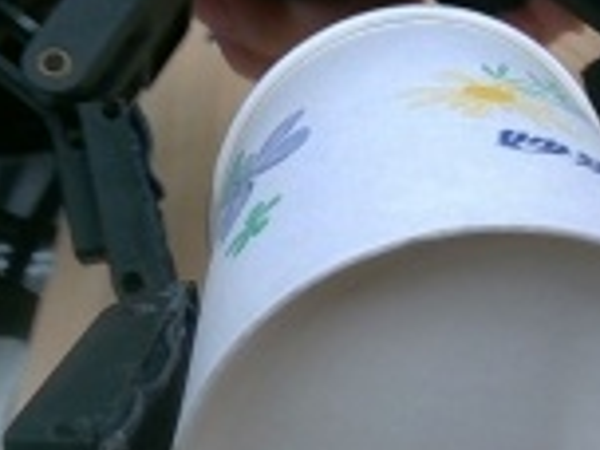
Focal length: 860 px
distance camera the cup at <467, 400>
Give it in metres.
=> 0.069 metres.
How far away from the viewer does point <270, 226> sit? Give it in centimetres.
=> 7.9 centimetres.
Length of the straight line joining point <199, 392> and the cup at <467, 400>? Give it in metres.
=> 0.022 metres.
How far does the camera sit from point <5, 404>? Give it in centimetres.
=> 33.8 centimetres.
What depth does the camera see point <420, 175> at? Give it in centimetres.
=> 7.2 centimetres.
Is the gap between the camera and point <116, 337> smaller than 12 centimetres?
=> Yes.
